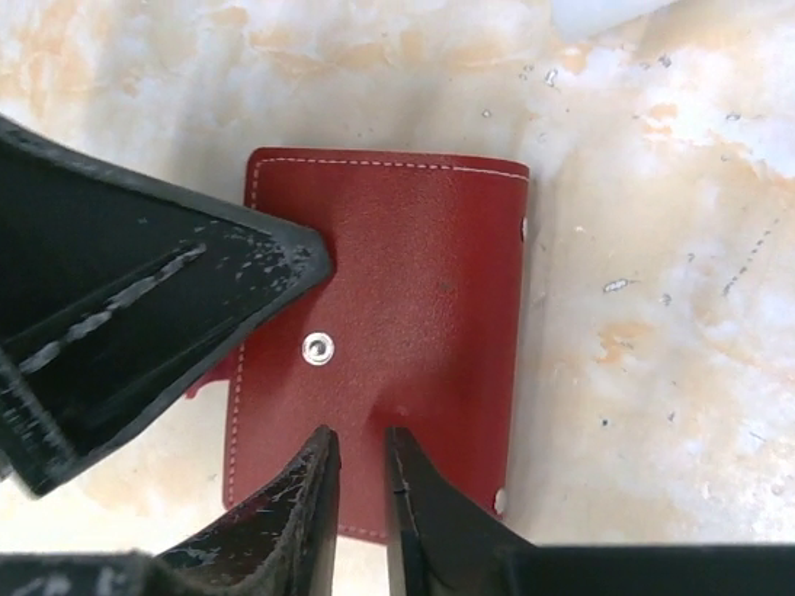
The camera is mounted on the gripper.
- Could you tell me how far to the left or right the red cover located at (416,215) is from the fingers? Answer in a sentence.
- The sideways correction needed to align the end effector with the red cover located at (416,215) is 1.3cm right.
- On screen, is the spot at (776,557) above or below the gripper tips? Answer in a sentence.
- The spot at (776,557) appears below the gripper tips in the picture.
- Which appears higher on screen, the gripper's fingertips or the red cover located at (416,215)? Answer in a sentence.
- In the photo, the red cover located at (416,215) appears higher than the gripper's fingertips.
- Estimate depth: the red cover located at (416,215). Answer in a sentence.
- The red cover located at (416,215) sits 16.0cm from the camera.
